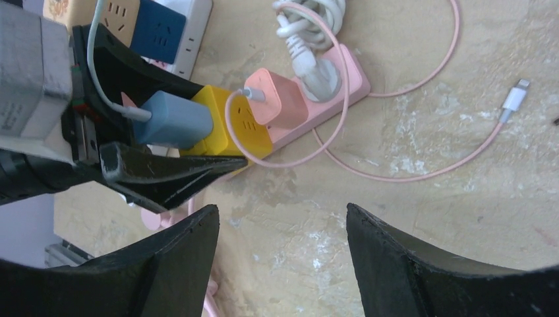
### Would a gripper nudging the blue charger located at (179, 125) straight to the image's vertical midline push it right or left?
right

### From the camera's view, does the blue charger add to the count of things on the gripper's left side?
yes

